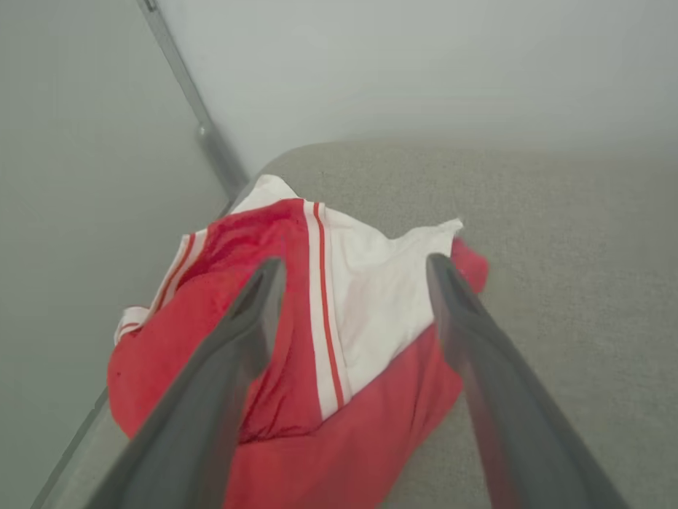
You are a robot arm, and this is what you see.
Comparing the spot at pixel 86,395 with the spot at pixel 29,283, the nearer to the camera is the spot at pixel 29,283.
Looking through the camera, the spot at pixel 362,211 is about 32.2 cm away.
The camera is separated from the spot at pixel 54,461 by 52.4 cm.
